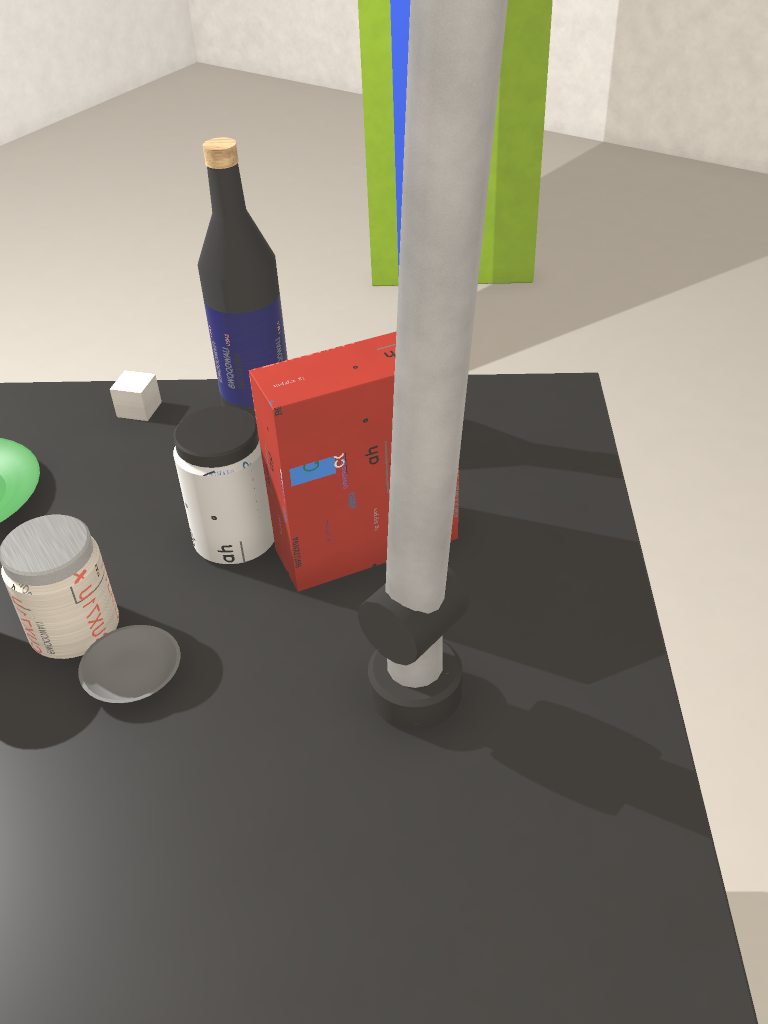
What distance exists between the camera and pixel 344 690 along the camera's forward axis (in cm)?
80.1

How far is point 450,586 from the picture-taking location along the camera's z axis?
0.72m

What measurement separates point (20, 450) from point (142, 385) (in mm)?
144

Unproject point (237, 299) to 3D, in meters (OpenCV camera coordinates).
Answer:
(-0.141, -0.204, 0.954)

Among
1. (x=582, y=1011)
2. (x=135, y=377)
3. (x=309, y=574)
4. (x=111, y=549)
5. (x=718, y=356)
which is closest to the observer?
(x=582, y=1011)

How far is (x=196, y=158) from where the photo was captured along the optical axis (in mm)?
3924

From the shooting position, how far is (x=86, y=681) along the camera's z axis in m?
0.80

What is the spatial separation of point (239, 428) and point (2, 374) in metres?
2.18

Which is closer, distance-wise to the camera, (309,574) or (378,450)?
(378,450)

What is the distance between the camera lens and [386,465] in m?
0.84

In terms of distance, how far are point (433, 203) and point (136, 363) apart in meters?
2.45

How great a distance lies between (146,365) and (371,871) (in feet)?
7.59

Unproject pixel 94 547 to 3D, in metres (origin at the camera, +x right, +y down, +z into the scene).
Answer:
(-0.237, 0.029, 0.814)

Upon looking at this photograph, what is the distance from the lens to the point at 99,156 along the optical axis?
3978 mm

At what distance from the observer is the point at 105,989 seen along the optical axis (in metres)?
0.63

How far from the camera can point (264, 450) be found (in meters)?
0.83

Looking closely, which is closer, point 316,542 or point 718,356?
point 316,542
